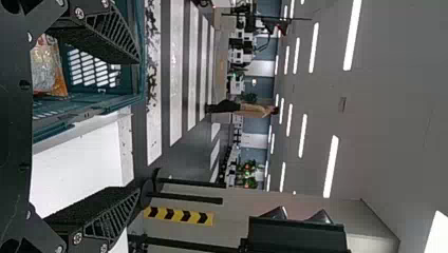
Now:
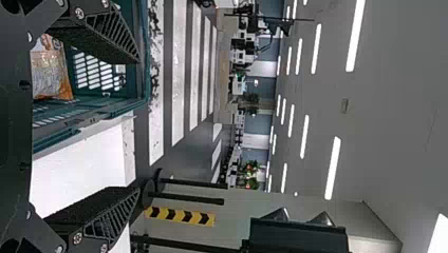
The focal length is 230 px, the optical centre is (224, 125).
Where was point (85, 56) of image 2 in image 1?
[79, 52]
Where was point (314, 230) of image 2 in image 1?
[313, 228]
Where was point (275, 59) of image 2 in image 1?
[273, 58]
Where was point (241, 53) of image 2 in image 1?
[239, 52]
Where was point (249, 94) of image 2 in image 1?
[247, 93]
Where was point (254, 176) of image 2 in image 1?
[252, 175]
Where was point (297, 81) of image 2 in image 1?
[295, 80]
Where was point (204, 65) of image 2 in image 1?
[202, 65]
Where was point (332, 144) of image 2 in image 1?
[330, 144]
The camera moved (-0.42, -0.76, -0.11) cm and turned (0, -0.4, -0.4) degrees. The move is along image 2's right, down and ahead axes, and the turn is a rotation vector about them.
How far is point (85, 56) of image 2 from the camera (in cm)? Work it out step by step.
Same point in image 1: (79, 52)
Lens distortion: small
With the camera's turn undone = (79, 52) rotated by (0, 0.4, 0.4) degrees = (82, 51)
Parallax in y = 51 − 56 = -5 px, too small to triangulate
Depth ≈ 42.7 cm
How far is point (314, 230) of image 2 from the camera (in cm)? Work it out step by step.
Same point in image 1: (313, 228)
Lens distortion: small
With the camera's turn undone = (313, 228) rotated by (0, 0.4, 0.4) degrees = (314, 229)
Parallax in y = 229 − 230 = -1 px, too small to triangulate
Depth ≈ 170.2 cm
